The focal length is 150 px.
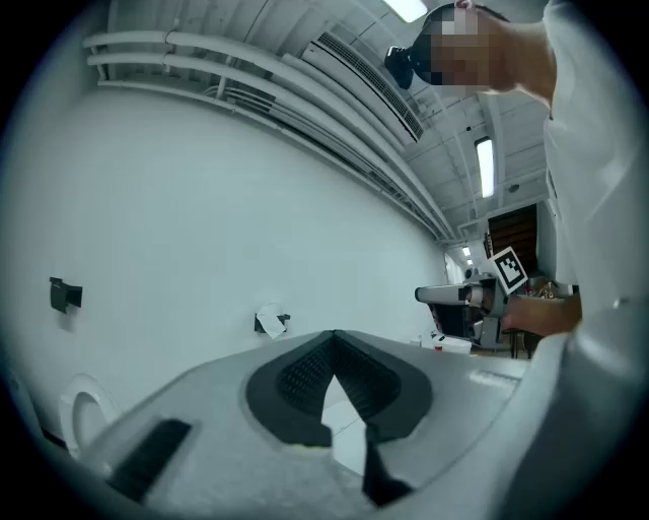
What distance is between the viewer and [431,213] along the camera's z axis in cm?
234.5

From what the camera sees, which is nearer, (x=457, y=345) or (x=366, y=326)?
(x=366, y=326)

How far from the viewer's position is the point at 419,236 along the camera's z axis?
2.689 meters

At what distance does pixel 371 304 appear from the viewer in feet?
4.630

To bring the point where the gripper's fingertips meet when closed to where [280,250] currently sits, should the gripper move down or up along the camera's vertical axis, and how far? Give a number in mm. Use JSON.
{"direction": "up", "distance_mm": 108}

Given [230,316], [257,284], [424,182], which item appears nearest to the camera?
[230,316]

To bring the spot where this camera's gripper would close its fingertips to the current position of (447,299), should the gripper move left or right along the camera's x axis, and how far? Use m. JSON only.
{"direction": "right", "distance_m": 0.179}

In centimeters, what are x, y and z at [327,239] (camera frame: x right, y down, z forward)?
(0.3, -16.0, 122.7)

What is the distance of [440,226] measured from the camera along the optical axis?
273.0cm

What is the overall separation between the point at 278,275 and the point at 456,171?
2816mm

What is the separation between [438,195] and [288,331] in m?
3.162

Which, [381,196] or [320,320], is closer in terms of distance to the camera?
[320,320]

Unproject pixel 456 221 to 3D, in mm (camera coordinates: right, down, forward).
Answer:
(3188, -907, 3033)

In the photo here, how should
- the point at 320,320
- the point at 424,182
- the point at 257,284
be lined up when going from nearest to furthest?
1. the point at 257,284
2. the point at 320,320
3. the point at 424,182

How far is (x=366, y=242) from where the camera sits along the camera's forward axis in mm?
1558

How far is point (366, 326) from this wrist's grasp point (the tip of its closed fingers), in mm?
1369

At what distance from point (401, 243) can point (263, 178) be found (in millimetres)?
1925

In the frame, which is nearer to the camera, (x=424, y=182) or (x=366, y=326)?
(x=366, y=326)

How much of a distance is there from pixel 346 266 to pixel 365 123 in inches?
50.07

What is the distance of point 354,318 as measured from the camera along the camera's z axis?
123.4cm

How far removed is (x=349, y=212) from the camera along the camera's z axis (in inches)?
58.39

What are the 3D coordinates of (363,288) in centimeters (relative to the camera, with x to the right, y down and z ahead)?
(34.2, 27.9, 138.1)

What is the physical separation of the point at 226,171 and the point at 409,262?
7.848 ft

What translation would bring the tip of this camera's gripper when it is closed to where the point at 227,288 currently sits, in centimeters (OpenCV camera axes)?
(-53.2, 10.6, 61.1)

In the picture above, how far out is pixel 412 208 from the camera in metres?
2.371

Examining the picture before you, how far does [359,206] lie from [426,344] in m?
1.809

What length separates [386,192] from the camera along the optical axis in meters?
1.882
